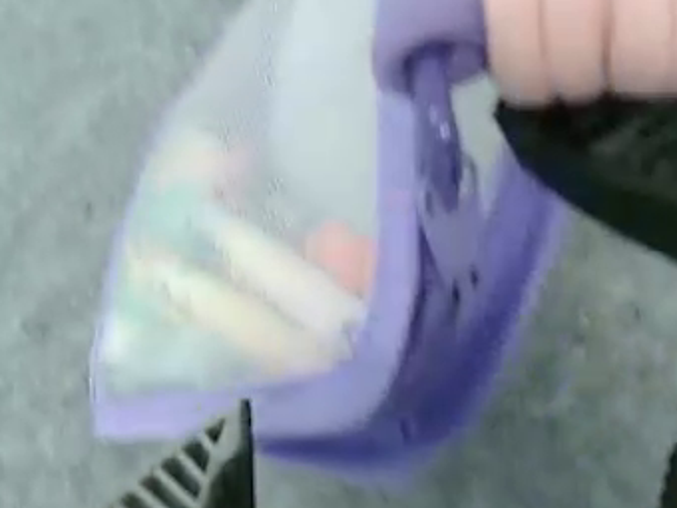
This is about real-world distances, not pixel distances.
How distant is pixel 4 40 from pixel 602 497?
1.008 feet

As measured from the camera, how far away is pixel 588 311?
27.2cm

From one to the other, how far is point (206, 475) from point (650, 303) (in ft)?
0.622

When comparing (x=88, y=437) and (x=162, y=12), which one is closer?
(x=88, y=437)

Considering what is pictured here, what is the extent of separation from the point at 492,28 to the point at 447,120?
0.055 ft

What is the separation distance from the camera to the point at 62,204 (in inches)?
13.72

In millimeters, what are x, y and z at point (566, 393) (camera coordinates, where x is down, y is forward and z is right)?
(41, 264, 67)

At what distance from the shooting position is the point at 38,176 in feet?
1.176

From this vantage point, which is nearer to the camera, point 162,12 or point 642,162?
point 642,162

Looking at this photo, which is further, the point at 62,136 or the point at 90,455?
the point at 62,136

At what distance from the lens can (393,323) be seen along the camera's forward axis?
12.2 centimetres

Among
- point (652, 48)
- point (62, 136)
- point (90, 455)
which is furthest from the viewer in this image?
point (62, 136)

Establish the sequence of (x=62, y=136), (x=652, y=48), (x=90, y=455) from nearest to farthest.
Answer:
(x=652, y=48)
(x=90, y=455)
(x=62, y=136)

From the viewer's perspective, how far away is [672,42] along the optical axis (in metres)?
0.090

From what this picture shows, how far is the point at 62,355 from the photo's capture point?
12.64 inches

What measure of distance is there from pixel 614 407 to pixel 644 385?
0.011m

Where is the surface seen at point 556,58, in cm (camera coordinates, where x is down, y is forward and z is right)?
(-2.0, 9.5, 2.3)

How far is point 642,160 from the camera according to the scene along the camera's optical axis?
0.091m

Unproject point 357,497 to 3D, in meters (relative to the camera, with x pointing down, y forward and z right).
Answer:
(0.073, 0.269, 0.006)

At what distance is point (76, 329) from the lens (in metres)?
0.323

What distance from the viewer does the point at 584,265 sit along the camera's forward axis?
0.913 feet

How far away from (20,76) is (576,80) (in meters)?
0.333

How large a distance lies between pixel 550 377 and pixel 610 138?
18.2 cm
